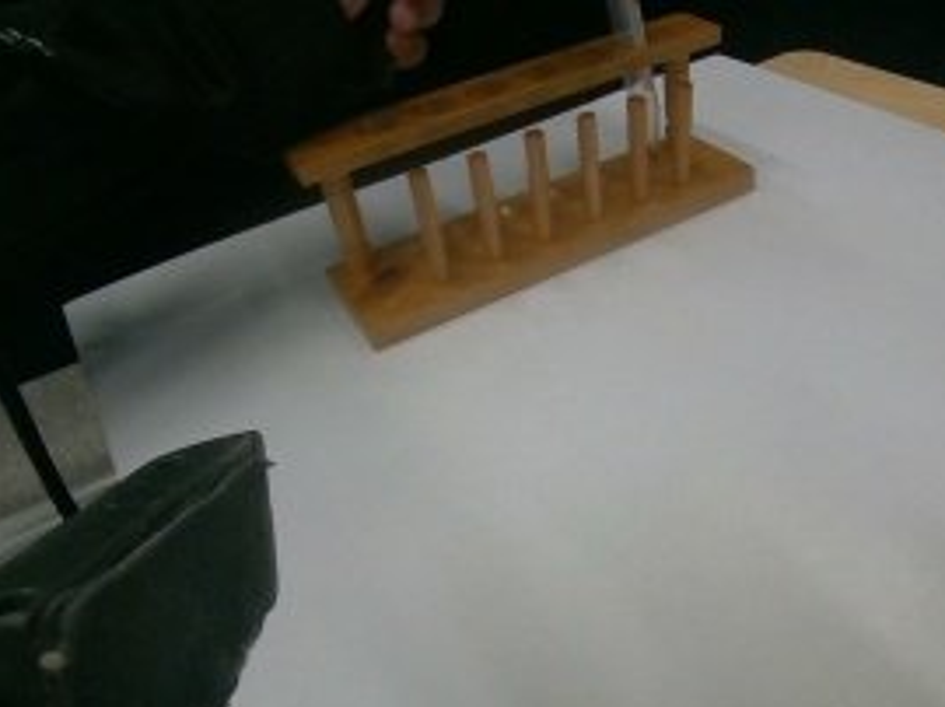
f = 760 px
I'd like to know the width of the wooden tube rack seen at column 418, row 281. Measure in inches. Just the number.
4.0
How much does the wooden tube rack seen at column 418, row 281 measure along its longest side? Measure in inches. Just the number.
7.9
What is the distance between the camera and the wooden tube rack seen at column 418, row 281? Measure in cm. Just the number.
38.6
